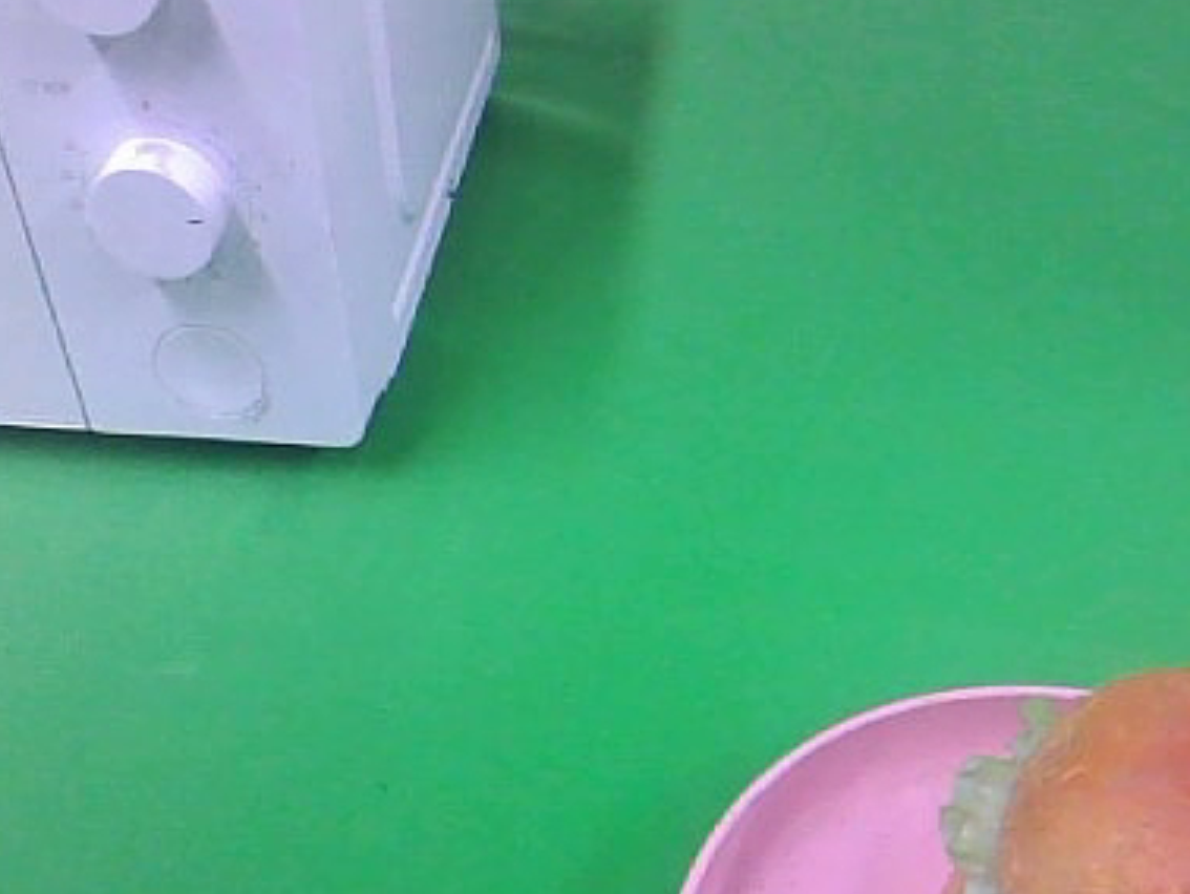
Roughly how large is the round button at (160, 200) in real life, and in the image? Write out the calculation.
Actual size: about 3.7 cm
Opposite edges: (129, 265), (188, 146)
Apparent size = sqrt((188 - 129)^2 + (265 - 146)^2) = 133 px
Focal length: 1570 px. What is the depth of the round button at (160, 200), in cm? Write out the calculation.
Distance = focal length * actual size / apparent size = 1570 * 3.7 / 133 = 43.7 cm
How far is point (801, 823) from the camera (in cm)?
42.1
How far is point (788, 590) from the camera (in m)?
0.499
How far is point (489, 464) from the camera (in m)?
0.537
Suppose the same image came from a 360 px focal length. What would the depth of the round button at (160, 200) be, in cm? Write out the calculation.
Distance = focal length * actual size / apparent size = 360 * 3.7 / 133 = 10.0 cm
